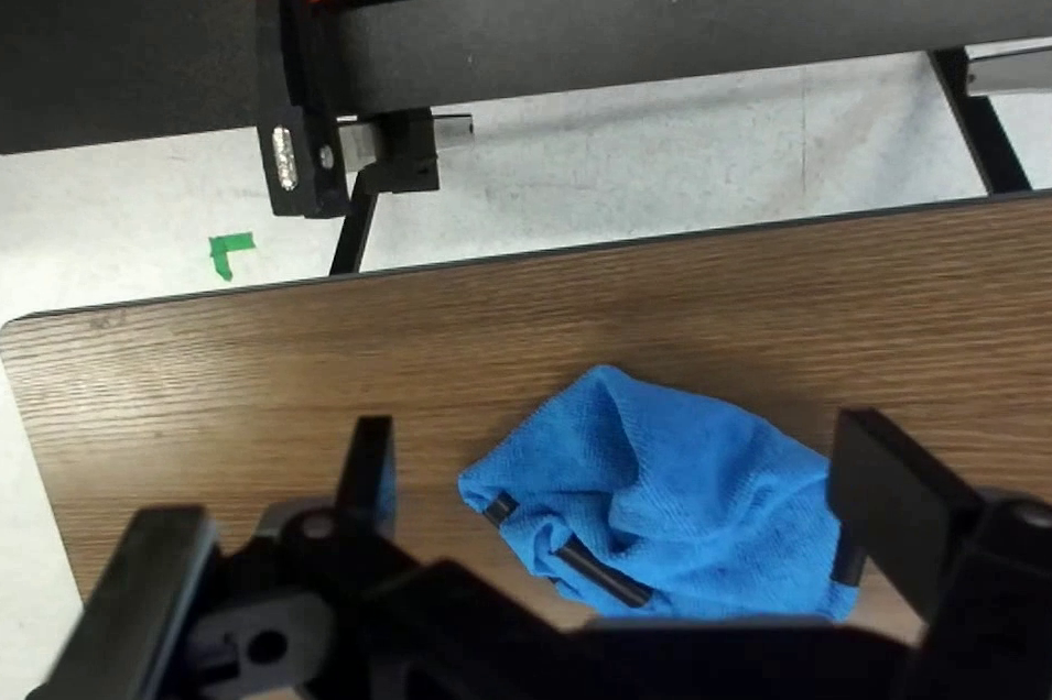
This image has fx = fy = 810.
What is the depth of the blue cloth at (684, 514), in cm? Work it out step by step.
Physical size ≈ 15.2 cm
Edges: (490, 454), (831, 560)
Size in the image = sqrt((831 - 490)^2 + (560 - 454)^2) = 357 px
Depth = focal length * physical size / size in the image = 810 * 15.2 / 357 = 34.5 cm
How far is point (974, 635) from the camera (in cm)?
8.5
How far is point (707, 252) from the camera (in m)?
0.34
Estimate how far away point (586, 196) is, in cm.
104.6
